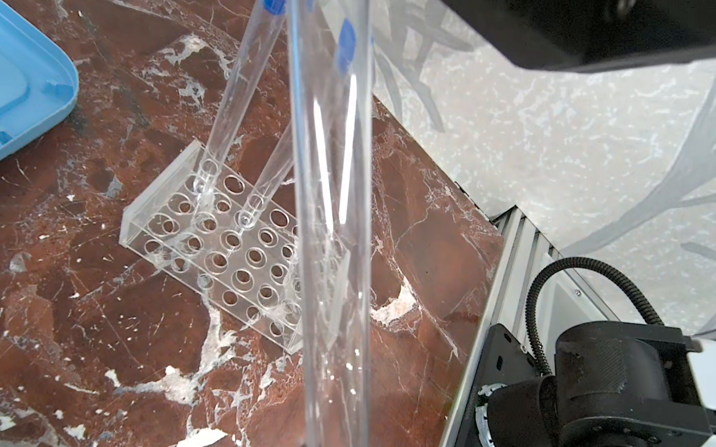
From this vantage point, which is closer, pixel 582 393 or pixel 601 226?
pixel 582 393

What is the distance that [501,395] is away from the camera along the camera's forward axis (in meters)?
0.314

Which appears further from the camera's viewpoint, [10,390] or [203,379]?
[203,379]

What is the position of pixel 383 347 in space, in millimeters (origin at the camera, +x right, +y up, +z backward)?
(21, -98, -315)

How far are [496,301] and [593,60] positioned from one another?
0.368 meters

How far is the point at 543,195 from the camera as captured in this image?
0.550m

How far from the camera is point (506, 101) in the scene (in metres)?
0.514

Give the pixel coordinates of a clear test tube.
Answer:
(329, 216)

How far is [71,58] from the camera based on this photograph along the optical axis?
28.2 cm

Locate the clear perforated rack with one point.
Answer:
[220, 250]

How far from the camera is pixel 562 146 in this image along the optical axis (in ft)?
1.677

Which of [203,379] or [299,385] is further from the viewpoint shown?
[299,385]

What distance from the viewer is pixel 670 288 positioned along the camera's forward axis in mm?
536

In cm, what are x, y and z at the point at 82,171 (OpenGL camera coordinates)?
(-18.0, 3.1, -24.6)

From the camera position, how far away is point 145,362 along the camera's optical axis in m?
0.211

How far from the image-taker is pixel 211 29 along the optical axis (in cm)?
38.5

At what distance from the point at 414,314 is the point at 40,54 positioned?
33.9 centimetres

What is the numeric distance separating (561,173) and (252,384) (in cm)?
47.0

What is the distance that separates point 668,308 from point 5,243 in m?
0.726
